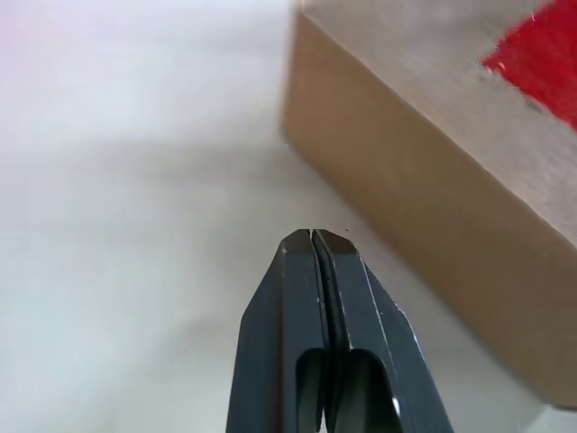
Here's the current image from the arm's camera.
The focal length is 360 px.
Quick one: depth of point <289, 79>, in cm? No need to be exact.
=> about 13 cm
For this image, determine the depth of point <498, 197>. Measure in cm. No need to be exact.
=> about 9 cm
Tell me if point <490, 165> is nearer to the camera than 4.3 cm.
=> no
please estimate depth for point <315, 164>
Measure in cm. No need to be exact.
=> about 14 cm
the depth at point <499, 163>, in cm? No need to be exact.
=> about 9 cm
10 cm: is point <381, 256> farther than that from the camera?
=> yes
